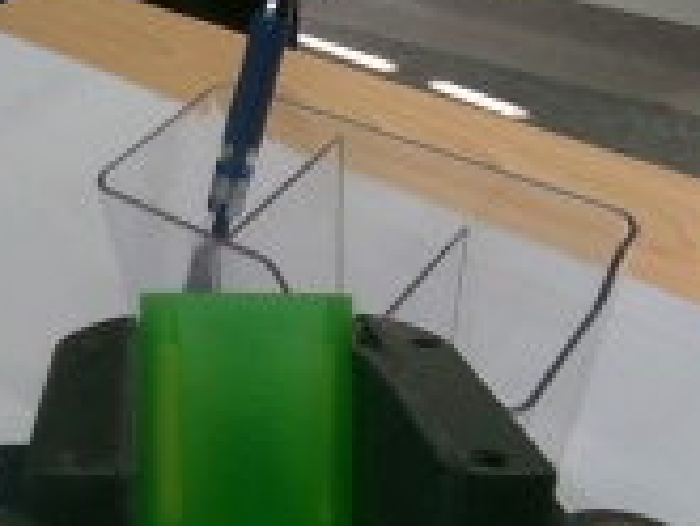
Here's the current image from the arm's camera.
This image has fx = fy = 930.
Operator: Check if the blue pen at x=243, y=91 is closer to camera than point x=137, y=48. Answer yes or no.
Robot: yes
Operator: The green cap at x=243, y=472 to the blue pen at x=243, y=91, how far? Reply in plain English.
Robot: Estimated: 20.1 cm.
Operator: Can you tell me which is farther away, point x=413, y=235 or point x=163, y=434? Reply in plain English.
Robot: My answer is point x=413, y=235.
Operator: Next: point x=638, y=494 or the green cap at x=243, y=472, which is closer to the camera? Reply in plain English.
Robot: The green cap at x=243, y=472, I think.
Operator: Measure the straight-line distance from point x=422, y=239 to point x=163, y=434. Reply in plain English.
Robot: Close to 19.3 cm.
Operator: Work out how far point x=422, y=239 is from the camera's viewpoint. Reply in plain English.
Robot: 27.4 cm or so.
